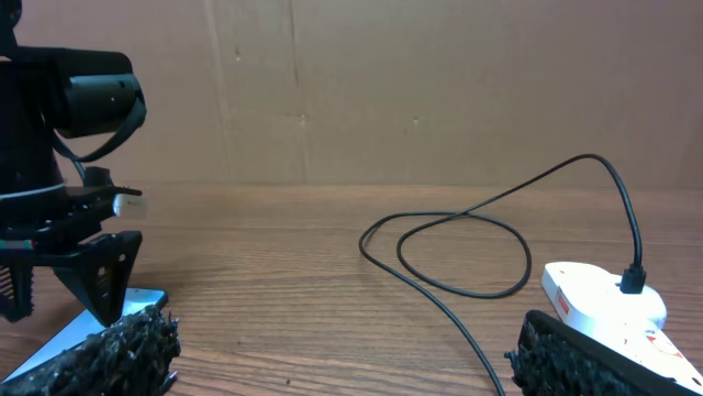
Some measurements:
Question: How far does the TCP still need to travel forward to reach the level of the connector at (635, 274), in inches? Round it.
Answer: 7

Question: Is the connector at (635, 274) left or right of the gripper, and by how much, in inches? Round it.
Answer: right: 9

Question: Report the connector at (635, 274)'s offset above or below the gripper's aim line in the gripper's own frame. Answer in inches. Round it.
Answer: down: 4

